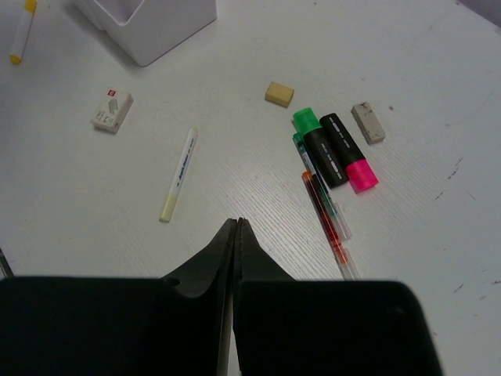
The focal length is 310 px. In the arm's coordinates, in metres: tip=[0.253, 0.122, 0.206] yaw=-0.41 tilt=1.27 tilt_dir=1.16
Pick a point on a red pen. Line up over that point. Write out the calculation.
Red pen: at (323, 211)
Spot straight below the gripper: (244, 275)
Gap right in the picture ≈ 0.088 m
Gap up in the picture ≈ 0.070 m
Picture right, in the arm's axes = (cos(yaw), sin(yaw)) = (cos(-0.41), sin(-0.41)) = (0.917, -0.399)
Picture up, in the arm's axes = (-sin(yaw), cos(yaw)) = (0.399, 0.917)
Move = gap right · picture right + gap up · picture up = 0.088 · (0.917, -0.399) + 0.070 · (0.399, 0.917) = (0.109, 0.029) m
Target = tip + move = (0.253, 0.122) + (0.109, 0.029) = (0.362, 0.151) m
Distance to move = √(0.109² + 0.029²) = 0.113 m
Already lined up (within 0.02 m)? 0.113 ≥ 0.02, so no
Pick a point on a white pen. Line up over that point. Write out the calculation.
White pen: at (178, 174)
Spot straight below the gripper: (244, 275)
Gap right in the picture ≈ -0.080 m
Gap up in the picture ≈ 0.116 m
Picture right, in the arm's axes = (cos(yaw), sin(yaw)) = (cos(-0.41), sin(-0.41)) = (0.917, -0.399)
Picture up, in the arm's axes = (-sin(yaw), cos(yaw)) = (0.399, 0.917)
Move = gap right · picture right + gap up · picture up = -0.080 · (0.917, -0.399) + 0.116 · (0.399, 0.917) = (-0.027, 0.138) m
Target = tip + move = (0.253, 0.122) + (-0.027, 0.138) = (0.226, 0.260) m
Distance to move = √((-0.027)² + 0.138²) = 0.141 m
Already lined up (within 0.02 m)? 0.141 ≥ 0.02, so no
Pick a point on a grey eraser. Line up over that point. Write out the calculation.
Grey eraser: at (368, 122)
Spot straight below the gripper: (244, 275)
Gap right in the picture ≈ 0.152 m
Gap up in the picture ≈ 0.184 m
Picture right, in the arm's axes = (cos(yaw), sin(yaw)) = (cos(-0.41), sin(-0.41)) = (0.917, -0.399)
Picture up, in the arm's axes = (-sin(yaw), cos(yaw)) = (0.399, 0.917)
Move = gap right · picture right + gap up · picture up = 0.152 · (0.917, -0.399) + 0.184 · (0.399, 0.917) = (0.213, 0.108) m
Target = tip + move = (0.253, 0.122) + (0.213, 0.108) = (0.466, 0.230) m
Distance to move = √(0.213² + 0.108²) = 0.239 m
Already lined up (within 0.02 m)? 0.239 ≥ 0.02, so no
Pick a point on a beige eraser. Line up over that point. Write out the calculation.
Beige eraser: at (279, 94)
Spot straight below the gripper: (244, 275)
Gap right in the picture ≈ 0.043 m
Gap up in the picture ≈ 0.225 m
Picture right, in the arm's axes = (cos(yaw), sin(yaw)) = (cos(-0.41), sin(-0.41)) = (0.917, -0.399)
Picture up, in the arm's axes = (-sin(yaw), cos(yaw)) = (0.399, 0.917)
Move = gap right · picture right + gap up · picture up = 0.043 · (0.917, -0.399) + 0.225 · (0.399, 0.917) = (0.129, 0.189) m
Target = tip + move = (0.253, 0.122) + (0.129, 0.189) = (0.382, 0.311) m
Distance to move = √(0.129² + 0.189²) = 0.229 m
Already lined up (within 0.02 m)? 0.229 ≥ 0.02, so no
